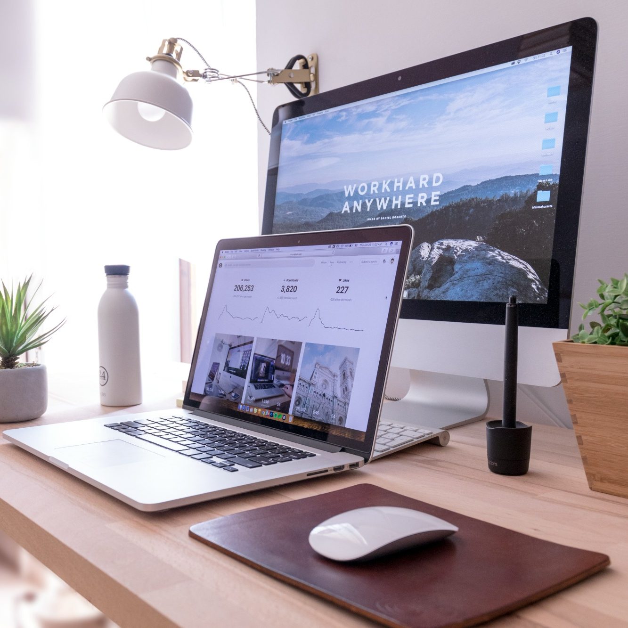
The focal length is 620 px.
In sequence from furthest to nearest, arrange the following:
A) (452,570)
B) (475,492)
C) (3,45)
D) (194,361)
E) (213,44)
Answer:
(3,45), (213,44), (194,361), (475,492), (452,570)

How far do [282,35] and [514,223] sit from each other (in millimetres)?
958

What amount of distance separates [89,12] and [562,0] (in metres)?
2.01

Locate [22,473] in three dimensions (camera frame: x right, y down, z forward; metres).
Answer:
(-0.31, 0.17, 0.66)

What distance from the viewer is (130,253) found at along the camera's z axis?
234 cm

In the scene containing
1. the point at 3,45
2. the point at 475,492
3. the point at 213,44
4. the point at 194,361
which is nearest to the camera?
the point at 475,492

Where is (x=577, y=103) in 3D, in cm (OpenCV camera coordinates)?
(31, -24, 73)

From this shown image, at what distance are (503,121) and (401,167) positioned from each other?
0.16m

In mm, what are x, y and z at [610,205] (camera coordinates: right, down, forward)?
(439, -160, 924)

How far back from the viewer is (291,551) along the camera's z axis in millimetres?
433

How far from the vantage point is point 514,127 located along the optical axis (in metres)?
0.79

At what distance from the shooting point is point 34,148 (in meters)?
2.39

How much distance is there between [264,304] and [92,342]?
1.78m

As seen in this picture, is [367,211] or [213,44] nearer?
[367,211]

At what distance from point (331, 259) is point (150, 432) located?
12.2 inches

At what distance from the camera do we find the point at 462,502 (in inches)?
22.3

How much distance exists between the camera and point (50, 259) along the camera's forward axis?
94.5 inches

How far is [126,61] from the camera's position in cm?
228

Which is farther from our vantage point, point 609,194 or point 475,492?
point 609,194

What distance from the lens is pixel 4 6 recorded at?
2.35m

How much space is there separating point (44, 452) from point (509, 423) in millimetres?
499

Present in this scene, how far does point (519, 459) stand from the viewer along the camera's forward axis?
2.14ft
